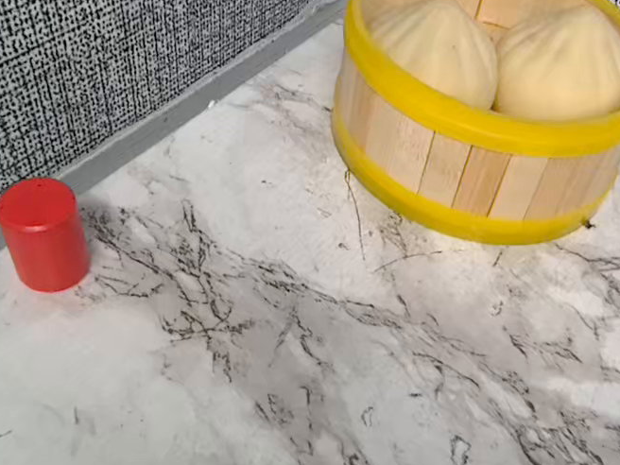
- If the red cup were set centered on the yellow steamer basket at 490,177, would some of the yellow steamer basket at 490,177 still show around it when seen from above?
- Yes.
- If a slot were cut just big enough for the red cup to pass through lying flat, could the yellow steamer basket at 490,177 also pass through it?
- No.
